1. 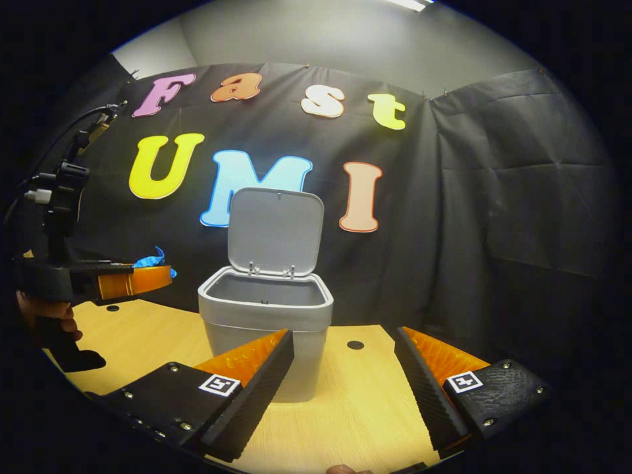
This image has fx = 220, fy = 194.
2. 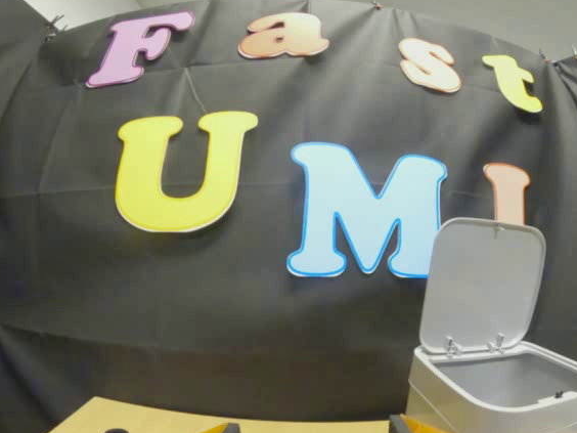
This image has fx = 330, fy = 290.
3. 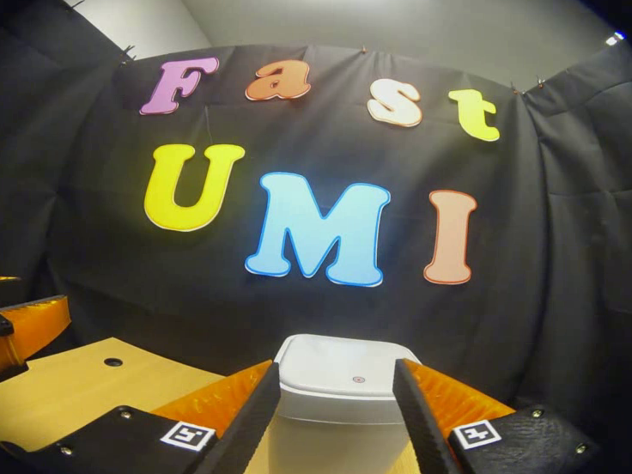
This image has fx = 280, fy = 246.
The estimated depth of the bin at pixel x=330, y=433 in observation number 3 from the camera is 228 mm.
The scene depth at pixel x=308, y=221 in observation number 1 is 443 mm.
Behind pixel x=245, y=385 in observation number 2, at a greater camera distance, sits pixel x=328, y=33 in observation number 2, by 235 mm.
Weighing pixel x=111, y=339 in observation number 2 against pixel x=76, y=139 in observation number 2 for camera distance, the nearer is pixel x=111, y=339 in observation number 2.
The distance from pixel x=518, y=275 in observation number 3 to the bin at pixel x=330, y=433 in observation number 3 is 764 mm.
